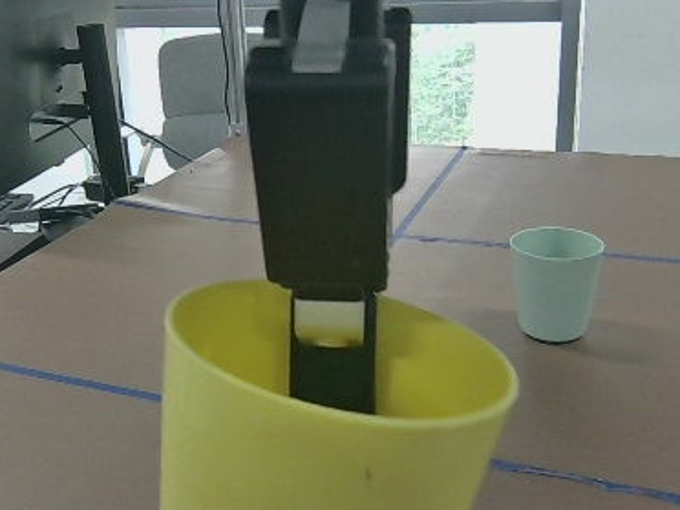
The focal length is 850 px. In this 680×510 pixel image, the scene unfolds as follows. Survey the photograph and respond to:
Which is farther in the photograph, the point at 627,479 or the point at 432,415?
the point at 627,479

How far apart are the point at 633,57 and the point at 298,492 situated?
2.36 meters

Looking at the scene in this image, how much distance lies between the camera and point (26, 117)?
1120mm

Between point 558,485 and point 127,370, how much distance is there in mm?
363

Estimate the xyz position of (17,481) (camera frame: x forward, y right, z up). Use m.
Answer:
(0.592, -0.228, -0.160)

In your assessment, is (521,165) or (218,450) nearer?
(218,450)

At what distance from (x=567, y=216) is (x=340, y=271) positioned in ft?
2.99

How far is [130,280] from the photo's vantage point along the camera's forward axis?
90.5cm

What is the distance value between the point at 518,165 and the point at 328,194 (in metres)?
1.12

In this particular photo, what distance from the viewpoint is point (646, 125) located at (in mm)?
2367

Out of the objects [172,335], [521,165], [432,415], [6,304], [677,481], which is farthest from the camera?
[521,165]

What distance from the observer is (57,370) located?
0.73 m

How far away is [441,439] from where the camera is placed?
0.538ft

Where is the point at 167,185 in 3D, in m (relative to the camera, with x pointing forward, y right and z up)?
(1.203, -0.248, 0.100)

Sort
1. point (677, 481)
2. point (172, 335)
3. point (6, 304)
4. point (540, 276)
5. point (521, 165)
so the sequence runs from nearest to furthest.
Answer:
point (172, 335) → point (677, 481) → point (540, 276) → point (6, 304) → point (521, 165)

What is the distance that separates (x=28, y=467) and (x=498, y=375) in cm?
50.0

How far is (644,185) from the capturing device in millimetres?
1150

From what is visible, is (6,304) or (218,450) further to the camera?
(6,304)

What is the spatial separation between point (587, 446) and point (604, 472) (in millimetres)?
29

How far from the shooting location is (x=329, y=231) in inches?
6.83

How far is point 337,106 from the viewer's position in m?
0.15

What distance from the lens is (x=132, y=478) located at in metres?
0.59

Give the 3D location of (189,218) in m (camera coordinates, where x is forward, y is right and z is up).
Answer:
(1.075, -0.193, 0.047)
